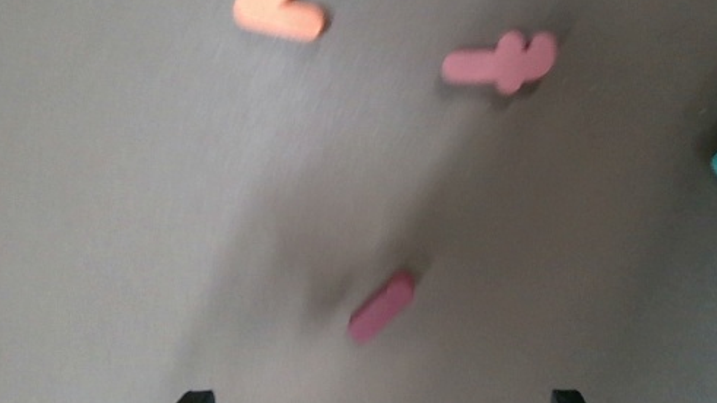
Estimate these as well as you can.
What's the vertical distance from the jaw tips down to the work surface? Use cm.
The tool tip's height over the work surface is 3.9 cm.

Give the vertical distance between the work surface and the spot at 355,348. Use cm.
Relative to the work surface, the height of the spot at 355,348 is 0.0 cm.

